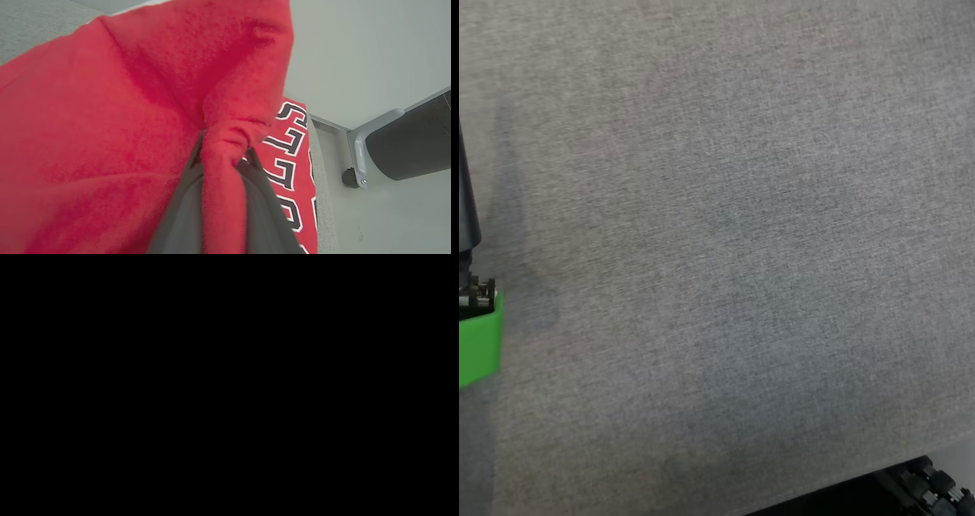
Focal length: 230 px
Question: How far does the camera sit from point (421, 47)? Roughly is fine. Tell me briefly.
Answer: Estimated at 562 mm.

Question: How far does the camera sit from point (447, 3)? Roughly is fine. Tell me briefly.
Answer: Estimated at 463 mm.

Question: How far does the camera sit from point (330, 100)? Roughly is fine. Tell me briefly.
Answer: Estimated at 761 mm.

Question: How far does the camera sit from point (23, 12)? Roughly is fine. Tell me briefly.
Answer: Estimated at 192 mm.

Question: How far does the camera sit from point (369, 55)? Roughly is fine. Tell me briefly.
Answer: Estimated at 594 mm.

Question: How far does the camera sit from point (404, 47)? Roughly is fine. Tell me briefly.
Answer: Estimated at 567 mm.

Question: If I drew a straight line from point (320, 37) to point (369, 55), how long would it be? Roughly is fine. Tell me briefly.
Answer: approx 148 mm

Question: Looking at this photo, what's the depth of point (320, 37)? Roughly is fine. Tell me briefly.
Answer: 552 mm.

